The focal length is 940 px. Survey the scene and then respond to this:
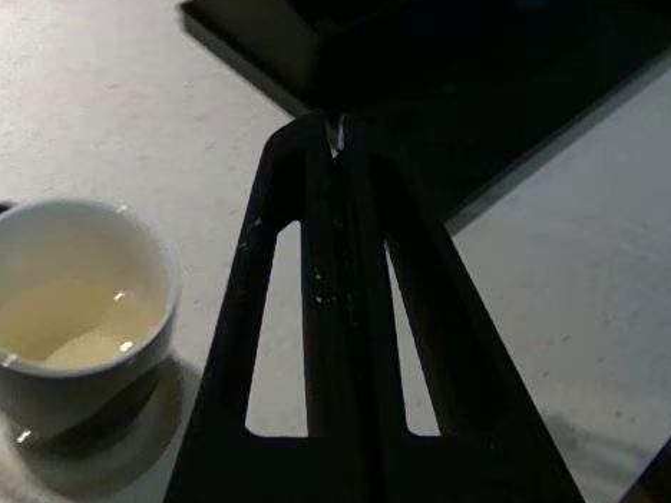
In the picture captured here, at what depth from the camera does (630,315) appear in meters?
0.547

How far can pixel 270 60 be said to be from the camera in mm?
599

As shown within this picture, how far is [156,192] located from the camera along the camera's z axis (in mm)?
551

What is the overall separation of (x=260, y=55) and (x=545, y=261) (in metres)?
0.224

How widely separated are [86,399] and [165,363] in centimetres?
8.9

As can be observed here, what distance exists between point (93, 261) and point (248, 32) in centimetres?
25.5

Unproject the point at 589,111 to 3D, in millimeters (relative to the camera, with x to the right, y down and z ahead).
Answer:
(172, -98, 652)

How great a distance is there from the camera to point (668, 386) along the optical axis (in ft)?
1.701

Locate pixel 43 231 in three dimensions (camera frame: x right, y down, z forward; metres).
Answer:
(-0.130, -0.009, 0.401)

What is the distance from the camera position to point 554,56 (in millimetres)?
671

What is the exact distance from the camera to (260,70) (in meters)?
0.613

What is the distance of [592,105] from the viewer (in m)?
0.652

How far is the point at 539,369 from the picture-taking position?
512 mm

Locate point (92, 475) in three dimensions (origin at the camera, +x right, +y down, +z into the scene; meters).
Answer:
(-0.116, 0.105, 0.437)

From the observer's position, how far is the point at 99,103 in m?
0.590
